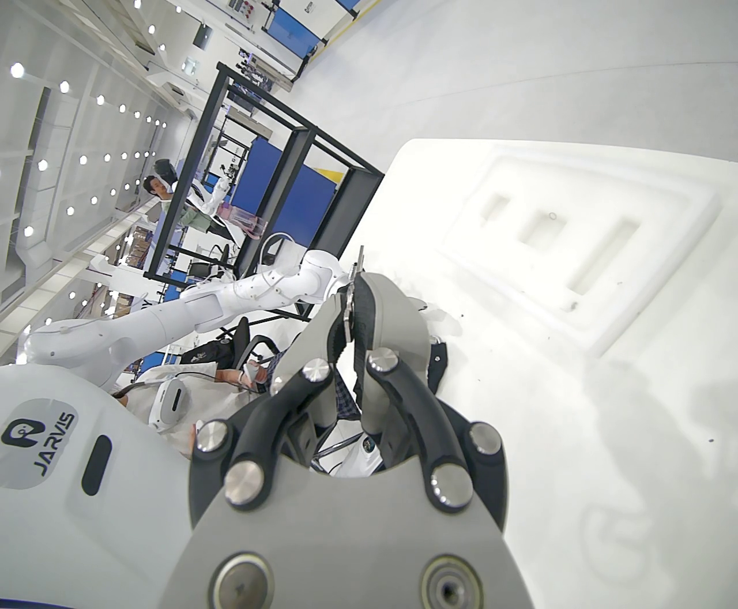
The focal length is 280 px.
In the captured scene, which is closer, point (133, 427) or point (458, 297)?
point (133, 427)

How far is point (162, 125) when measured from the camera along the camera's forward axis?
5.370 meters

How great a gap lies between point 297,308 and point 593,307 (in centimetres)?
127.6

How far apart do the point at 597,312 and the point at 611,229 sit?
10.3 cm

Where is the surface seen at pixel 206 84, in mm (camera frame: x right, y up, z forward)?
(-3030, 4140, 5291)

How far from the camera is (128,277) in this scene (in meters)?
5.031

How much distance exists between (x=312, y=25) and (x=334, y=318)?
19.815ft

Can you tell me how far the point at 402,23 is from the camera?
8.067 feet

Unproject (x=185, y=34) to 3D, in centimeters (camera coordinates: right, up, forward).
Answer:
(-321.2, 479.8, 476.9)

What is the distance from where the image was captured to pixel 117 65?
4.104 metres

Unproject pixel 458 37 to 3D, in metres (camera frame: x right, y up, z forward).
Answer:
(0.670, 1.681, 1.707)

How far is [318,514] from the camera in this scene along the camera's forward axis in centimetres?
5.4

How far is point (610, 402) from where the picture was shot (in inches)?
10.95

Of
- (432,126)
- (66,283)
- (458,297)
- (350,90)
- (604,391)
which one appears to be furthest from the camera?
(66,283)

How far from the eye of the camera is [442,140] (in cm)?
62.2

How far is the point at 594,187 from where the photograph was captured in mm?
323

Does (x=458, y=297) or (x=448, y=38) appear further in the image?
(x=448, y=38)

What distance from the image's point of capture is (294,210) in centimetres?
222.7

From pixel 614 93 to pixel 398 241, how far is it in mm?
1040

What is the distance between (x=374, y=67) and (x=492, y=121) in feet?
6.637

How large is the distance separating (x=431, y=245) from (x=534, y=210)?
211 mm

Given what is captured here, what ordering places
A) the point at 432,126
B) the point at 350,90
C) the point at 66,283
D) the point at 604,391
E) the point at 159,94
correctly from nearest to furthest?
the point at 604,391
the point at 432,126
the point at 350,90
the point at 66,283
the point at 159,94
